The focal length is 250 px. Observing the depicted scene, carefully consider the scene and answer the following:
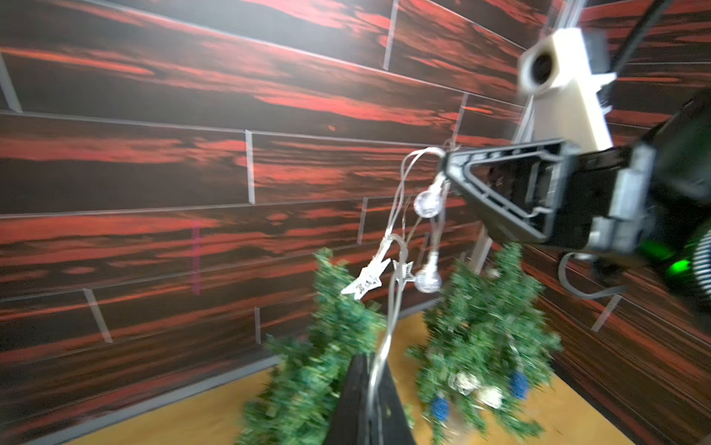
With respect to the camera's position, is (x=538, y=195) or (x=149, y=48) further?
(x=149, y=48)

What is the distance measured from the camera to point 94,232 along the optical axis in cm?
33.3

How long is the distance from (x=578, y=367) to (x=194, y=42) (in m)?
1.043

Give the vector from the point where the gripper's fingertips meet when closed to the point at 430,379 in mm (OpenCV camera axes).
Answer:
(110, 190, 320)

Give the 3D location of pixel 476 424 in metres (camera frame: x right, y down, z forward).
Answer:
(0.193, 0.319, 0.426)

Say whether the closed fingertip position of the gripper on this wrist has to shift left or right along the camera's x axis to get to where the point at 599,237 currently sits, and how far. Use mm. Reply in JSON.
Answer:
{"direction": "right", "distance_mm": 128}

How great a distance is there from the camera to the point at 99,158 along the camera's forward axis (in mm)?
305

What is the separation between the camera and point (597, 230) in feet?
0.444

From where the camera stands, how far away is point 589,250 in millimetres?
138

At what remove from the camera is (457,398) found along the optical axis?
0.430 m

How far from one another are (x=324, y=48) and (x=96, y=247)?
16.47 inches

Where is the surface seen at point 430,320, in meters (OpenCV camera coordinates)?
(0.135, 0.182, 0.507)

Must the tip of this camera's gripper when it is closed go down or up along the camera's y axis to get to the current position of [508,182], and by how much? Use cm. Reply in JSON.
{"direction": "up", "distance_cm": 7.9}

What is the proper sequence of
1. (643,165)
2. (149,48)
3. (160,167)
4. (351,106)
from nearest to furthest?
(643,165), (149,48), (160,167), (351,106)

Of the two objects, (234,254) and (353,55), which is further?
(234,254)

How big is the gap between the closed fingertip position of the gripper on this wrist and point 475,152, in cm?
12.4

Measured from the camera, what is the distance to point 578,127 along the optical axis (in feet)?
0.566

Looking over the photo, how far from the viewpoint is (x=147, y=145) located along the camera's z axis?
0.322m

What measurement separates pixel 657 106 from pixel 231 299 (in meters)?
0.928

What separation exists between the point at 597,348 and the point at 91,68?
3.501 feet

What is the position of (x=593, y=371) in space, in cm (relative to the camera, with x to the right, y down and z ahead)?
(59.7, 35.7, 64.7)

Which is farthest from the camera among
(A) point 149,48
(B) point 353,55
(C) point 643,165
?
(B) point 353,55

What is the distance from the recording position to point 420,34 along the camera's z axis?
447 millimetres

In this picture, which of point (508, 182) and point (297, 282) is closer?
point (508, 182)

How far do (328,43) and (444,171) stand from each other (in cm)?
34.5

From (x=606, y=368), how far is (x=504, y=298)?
0.506 m

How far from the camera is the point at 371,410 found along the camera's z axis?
0.066 metres
